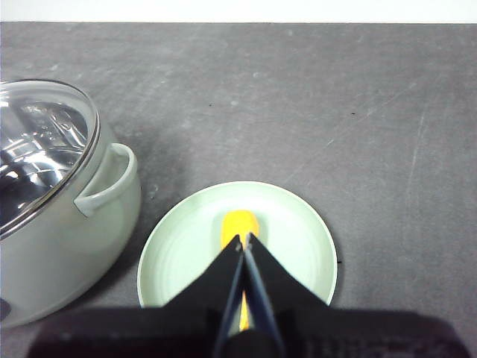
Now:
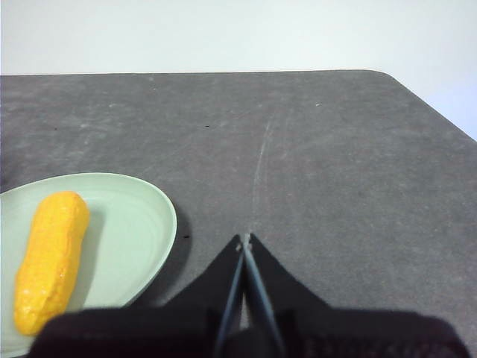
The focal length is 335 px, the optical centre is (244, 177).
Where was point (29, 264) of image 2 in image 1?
hidden
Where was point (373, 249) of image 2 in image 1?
out of view
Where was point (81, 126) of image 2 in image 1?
[232, 103]
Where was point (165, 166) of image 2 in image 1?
[313, 168]
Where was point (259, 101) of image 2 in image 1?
[413, 77]
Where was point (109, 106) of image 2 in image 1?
[253, 75]
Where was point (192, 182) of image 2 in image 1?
[341, 194]
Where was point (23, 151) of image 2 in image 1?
[188, 132]
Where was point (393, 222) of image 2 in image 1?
out of view
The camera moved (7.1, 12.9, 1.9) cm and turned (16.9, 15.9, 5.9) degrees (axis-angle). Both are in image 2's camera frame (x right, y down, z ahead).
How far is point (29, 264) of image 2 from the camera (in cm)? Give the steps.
Same point in image 1: hidden, so can't triangulate
Depth by eye ≈ 23.3 cm
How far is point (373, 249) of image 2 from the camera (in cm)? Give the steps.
Same point in image 1: out of view, so can't triangulate
Depth by eye ≈ 29.4 cm
